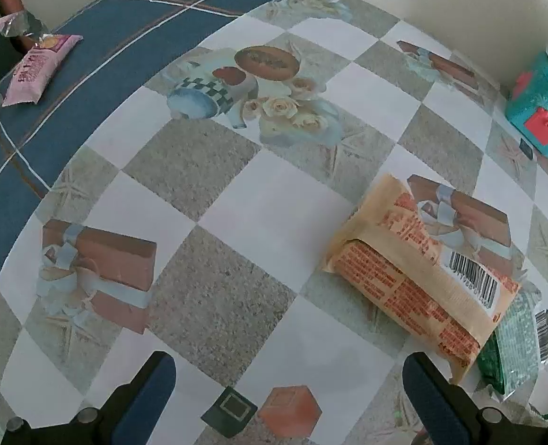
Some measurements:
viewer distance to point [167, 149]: 17 centimetres
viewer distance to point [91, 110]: 19 centimetres
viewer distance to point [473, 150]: 19 centimetres
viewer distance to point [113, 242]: 15 centimetres
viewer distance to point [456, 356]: 11 centimetres
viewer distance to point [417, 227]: 12 centimetres
